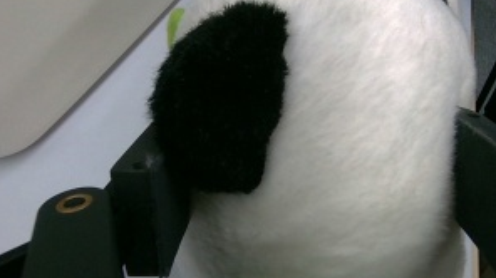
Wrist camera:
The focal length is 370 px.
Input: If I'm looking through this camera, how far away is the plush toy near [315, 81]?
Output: 7.8 centimetres
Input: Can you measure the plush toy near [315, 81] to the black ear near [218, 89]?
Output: 2.1 centimetres
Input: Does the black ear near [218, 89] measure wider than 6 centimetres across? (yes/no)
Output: No
